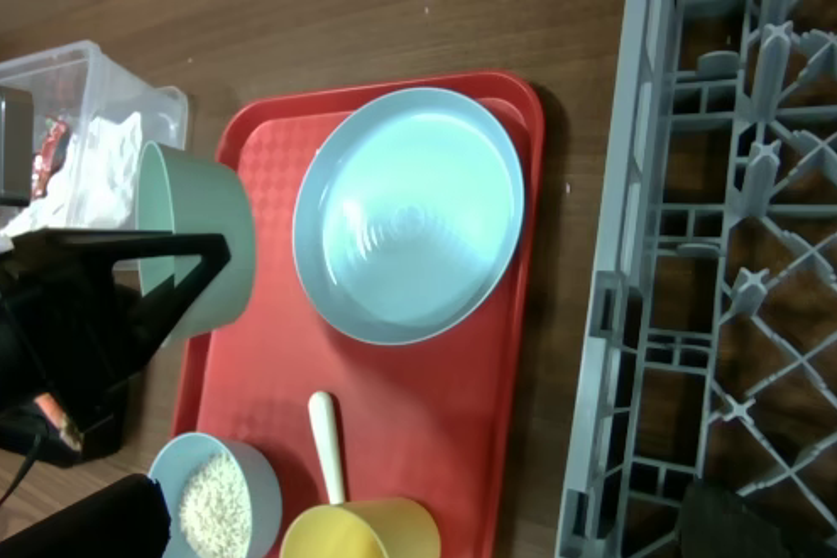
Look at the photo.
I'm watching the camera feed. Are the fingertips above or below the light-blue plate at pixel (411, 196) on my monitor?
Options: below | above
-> below
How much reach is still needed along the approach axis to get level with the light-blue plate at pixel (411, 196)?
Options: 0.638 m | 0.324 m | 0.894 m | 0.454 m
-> 0.324 m
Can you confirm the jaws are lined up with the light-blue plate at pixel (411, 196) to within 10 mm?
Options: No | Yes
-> No
